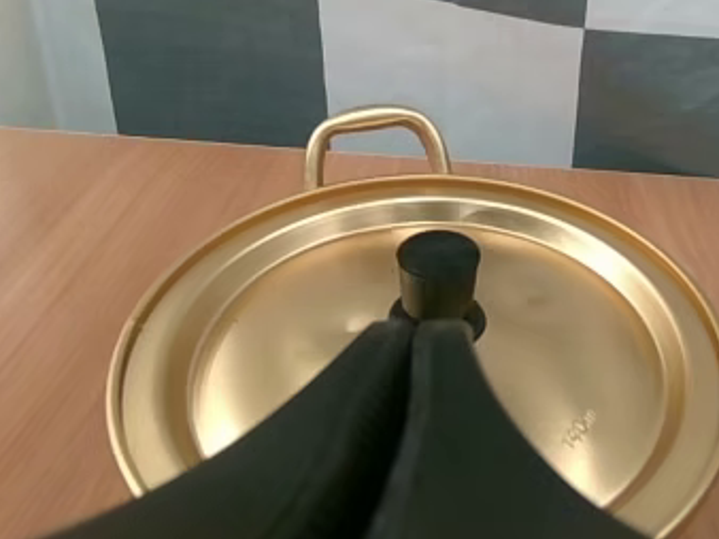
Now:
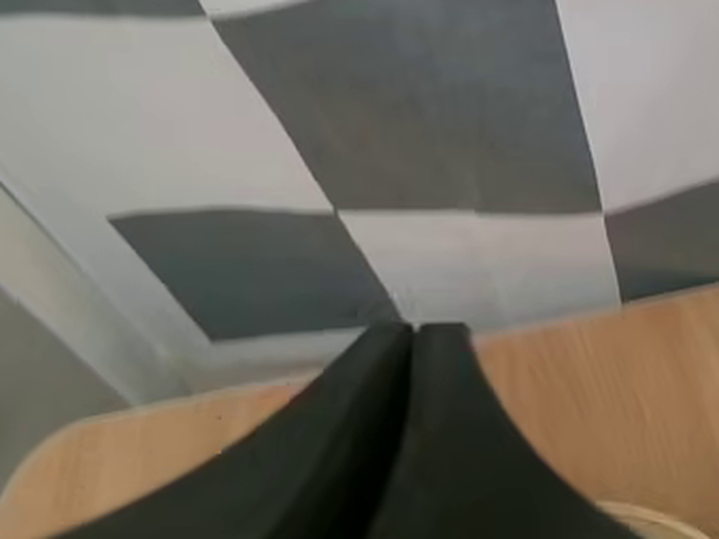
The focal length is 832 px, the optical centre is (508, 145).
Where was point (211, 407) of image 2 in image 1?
[104, 147]
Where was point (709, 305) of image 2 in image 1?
[664, 188]
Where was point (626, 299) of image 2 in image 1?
[577, 176]
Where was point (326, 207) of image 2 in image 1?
out of view
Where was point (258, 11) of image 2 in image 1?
out of view
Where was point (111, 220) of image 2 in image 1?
out of view
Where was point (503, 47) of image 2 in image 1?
out of view
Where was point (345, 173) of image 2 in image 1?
out of view
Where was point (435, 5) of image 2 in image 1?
out of view
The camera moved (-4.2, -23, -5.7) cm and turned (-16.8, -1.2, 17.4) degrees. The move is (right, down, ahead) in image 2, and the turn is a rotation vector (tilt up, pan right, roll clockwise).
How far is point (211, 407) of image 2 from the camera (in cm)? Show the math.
Same point in image 1: (104, 147)
Lens distortion: small
With the camera's turn undone = (104, 147) rotated by (16.8, 1.2, -17.4) degrees = (99, 24)
Shift in y = 24 - 407 = -383 px
Pixels from centre = 24 - 145 = -121 px
Depth = (focal length * move down - pixels from centre * move ahead) / shift = (832 * (-23) - (-121) * (-5.7)) / (-383) = (-19136 - 689.7) / (-383) = -19825.7 / (-383) = 51.8 cm
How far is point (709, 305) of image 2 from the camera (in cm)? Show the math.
Same point in image 1: (664, 188)
Lens distortion: small
With the camera's turn undone = (664, 188) rotated by (16.8, 1.2, -17.4) degrees = (656, -111)
Shift in y = -111 - 305 = -416 px
Pixels from centre = -111 - 145 = -256 px
Depth = (focal length * move down - pixels from centre * move ahead) / shift = (832 * (-23) - (-256) * (-5.7)) / (-416) = (-19136 - 1459.2) / (-416) = -20595.2 / (-416) = 49.5 cm
